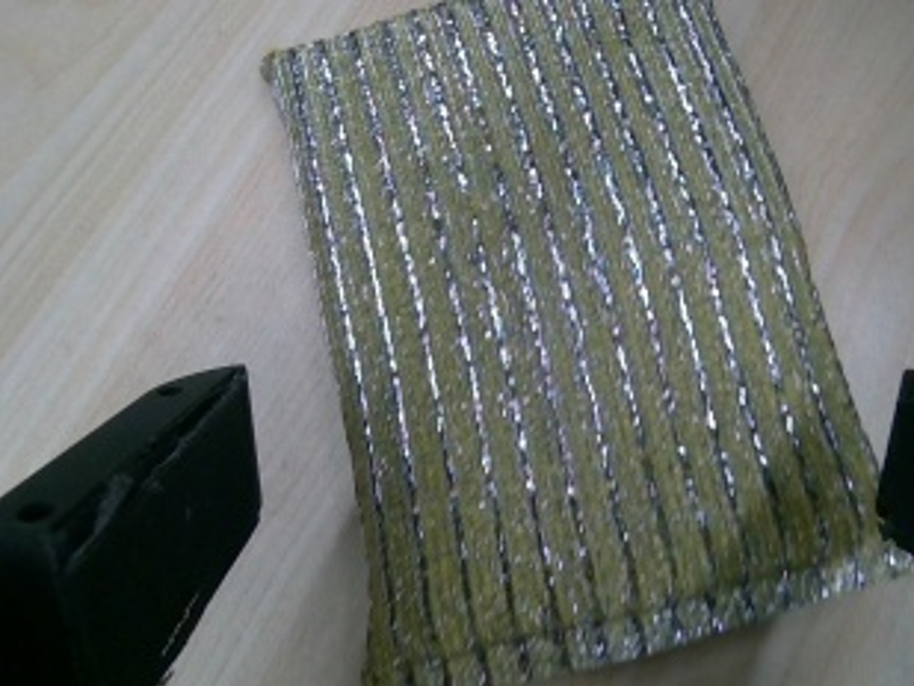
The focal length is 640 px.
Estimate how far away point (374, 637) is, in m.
0.112
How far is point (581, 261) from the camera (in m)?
0.122
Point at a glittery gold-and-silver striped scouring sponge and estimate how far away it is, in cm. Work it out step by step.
Location: (616, 462)
Edges: (339, 369), (810, 279)
Span in the image = sqrt((810 - 339)^2 + (369 - 279)^2) = 480 px
Physical span: about 9.1 cm
Depth = focal length * physical span / span in the image = 640 * 9.1 / 480 = 12.1 cm
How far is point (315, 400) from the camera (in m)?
0.122
